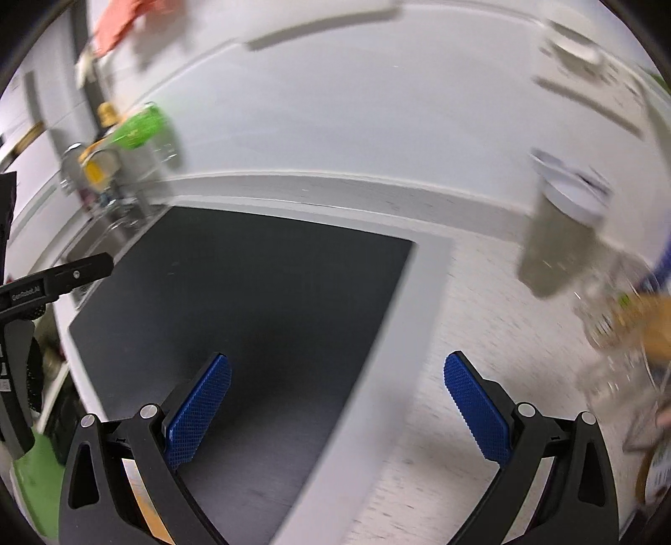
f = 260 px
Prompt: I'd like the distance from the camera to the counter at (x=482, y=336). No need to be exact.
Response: Close to 25 cm.

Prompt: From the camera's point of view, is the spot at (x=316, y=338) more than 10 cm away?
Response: yes

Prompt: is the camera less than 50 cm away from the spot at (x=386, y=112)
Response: yes

